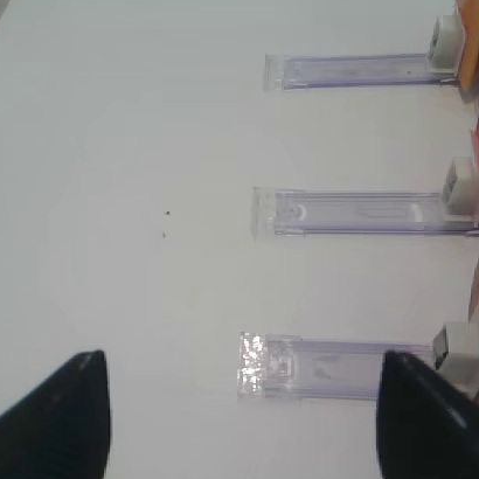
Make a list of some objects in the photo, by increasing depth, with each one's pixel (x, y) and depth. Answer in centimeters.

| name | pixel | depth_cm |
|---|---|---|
| clear plastic rail | [272, 366] | 33.4 |
| clear plastic rail | [276, 212] | 40.1 |
| clear plastic rail | [282, 71] | 49.1 |

